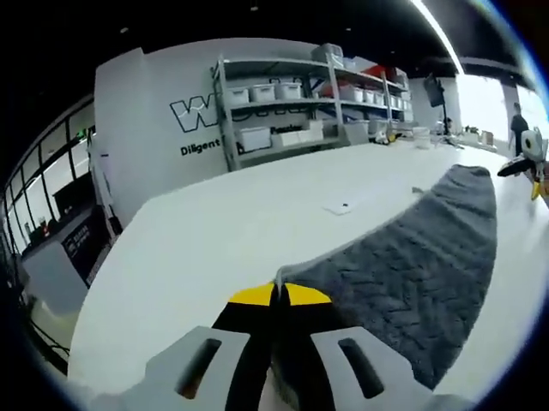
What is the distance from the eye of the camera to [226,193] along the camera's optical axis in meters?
0.498

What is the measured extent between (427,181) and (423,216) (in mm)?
216

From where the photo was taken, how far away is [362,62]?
291.2cm

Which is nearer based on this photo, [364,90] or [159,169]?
[159,169]

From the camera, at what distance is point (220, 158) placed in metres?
2.299

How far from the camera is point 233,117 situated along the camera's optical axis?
2223 mm

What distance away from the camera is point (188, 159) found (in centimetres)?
210.6

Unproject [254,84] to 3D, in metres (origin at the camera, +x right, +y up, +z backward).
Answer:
(-0.341, 1.754, -2.201)

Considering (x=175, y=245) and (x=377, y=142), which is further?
(x=377, y=142)

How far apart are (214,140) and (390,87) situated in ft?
12.656

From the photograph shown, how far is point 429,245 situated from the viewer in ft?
0.509

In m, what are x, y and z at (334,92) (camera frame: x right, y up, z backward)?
(0.768, 1.540, -2.062)

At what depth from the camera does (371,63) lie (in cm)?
300.5

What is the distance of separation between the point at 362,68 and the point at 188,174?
4220 millimetres

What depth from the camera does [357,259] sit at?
0.173 metres

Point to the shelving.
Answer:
[300, 94]

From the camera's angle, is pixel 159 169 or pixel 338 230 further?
pixel 159 169

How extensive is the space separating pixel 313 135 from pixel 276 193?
7.241ft
